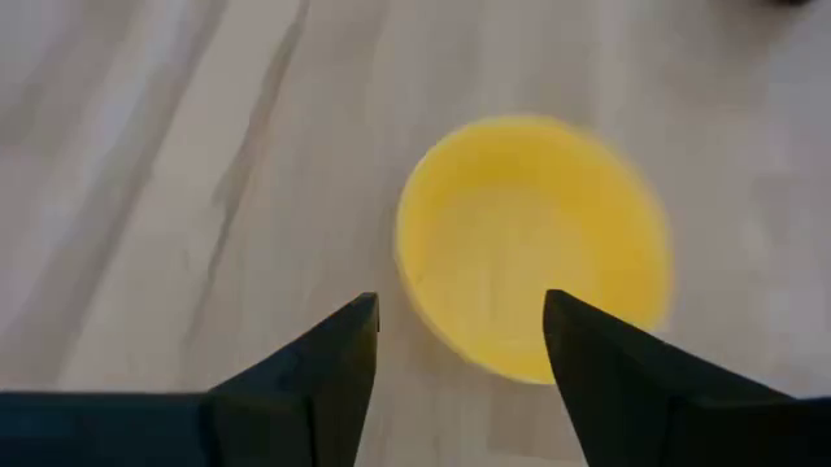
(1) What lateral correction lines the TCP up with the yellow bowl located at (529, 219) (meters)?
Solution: right: 0.050
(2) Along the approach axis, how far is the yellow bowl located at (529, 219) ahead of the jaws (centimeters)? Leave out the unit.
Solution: 12.1
